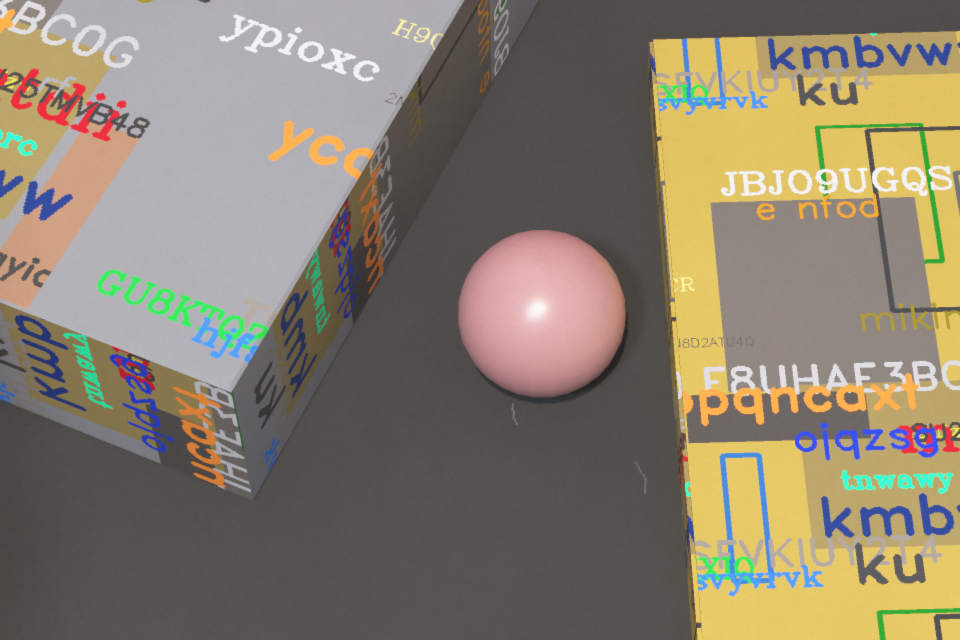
Input: What's the camera's distance to the ball at (541, 313)?
1. 45.5 inches 2. 21.2 inches 3. 97.8 inches
Output: 2
Input: Does the point at (241, 112) lie beyond 30 inches of the camera?
1. Yes 2. No
Output: 2
Input: Is the point at (702, 328) more than 50 inches from where the picture was taken?
1. No 2. Yes
Output: 1
Input: If I'm looking through this camera, how far away is the point at (455, 24)?
1. 15.0 inches 2. 33.9 inches 3. 22.5 inches
Output: 3
Input: So how far away from us is the point at (186, 191) in this picture?
1. 21.3 inches 2. 46.4 inches
Output: 1
Input: Distance of the point at (498, 303) from the lens?
1. 10.4 inches 2. 21.3 inches
Output: 2
